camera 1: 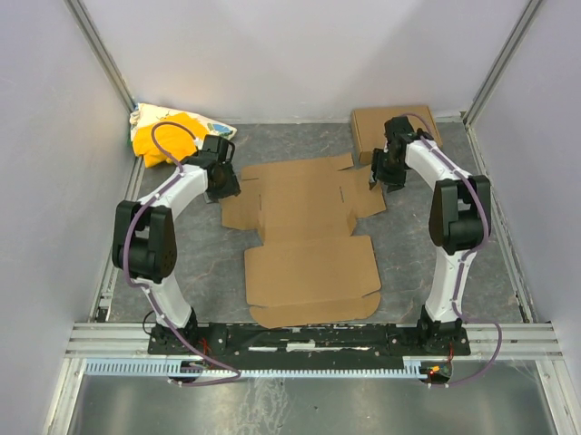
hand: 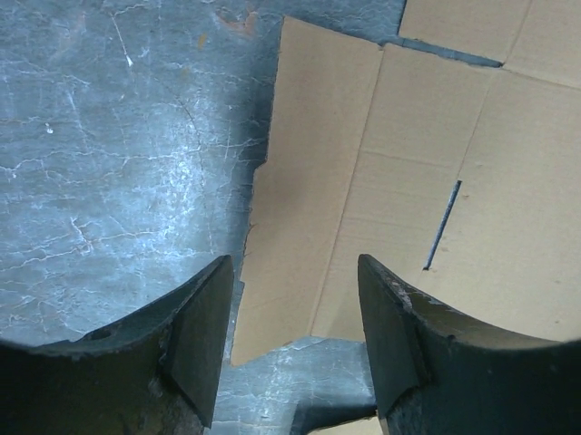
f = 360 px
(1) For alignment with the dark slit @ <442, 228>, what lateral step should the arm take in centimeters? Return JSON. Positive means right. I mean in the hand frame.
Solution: {"right_cm": 9.1}
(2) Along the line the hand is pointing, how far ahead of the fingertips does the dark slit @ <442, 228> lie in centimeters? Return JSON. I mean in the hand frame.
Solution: {"value_cm": 4.9}
